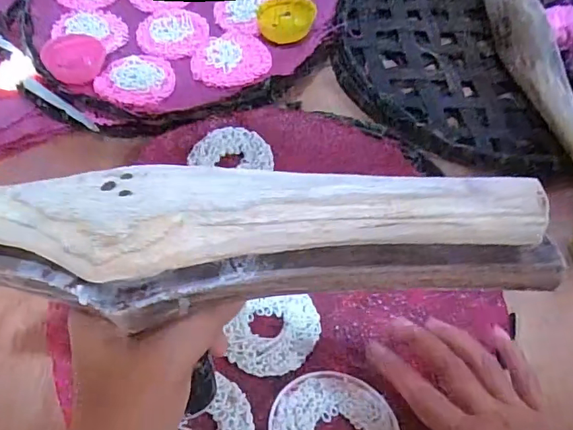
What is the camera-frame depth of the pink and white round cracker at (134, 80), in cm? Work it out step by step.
Opposite edges: (93, 84), (175, 84)
Physical size parallel to the image plane ≈ 8.4 cm
Size in pixels = 175 - 93 = 82 px
Focal length ≈ 480 px
Distance = focal length · physical size / size in pixels = 480 · 8.4 / 82 = 49.2 cm
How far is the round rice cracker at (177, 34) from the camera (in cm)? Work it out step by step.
Opposite edges: (135, 34), (209, 34)
Physical size parallel to the image plane ≈ 8.1 cm
Size in pixels = 209 - 135 = 74 px
Distance = focal length · physical size / size in pixels = 480 · 8.1 / 74 = 52.5 cm
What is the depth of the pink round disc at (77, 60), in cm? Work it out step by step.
Opposite edges: (39, 55), (106, 55)
Physical size parallel to the image plane ≈ 6.9 cm
Size in pixels = 106 - 39 = 67 px
Distance = focal length · physical size / size in pixels = 480 · 6.9 / 67 = 49.4 cm
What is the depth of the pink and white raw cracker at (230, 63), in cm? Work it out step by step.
Opposite edges: (190, 60), (272, 59)
Physical size parallel to the image plane ≈ 8.3 cm
Size in pixels = √((272 - 190)² + (60 - 59)²) = 82 px
Distance = focal length · physical size / size in pixels = 480 · 8.3 / 82 = 48.6 cm
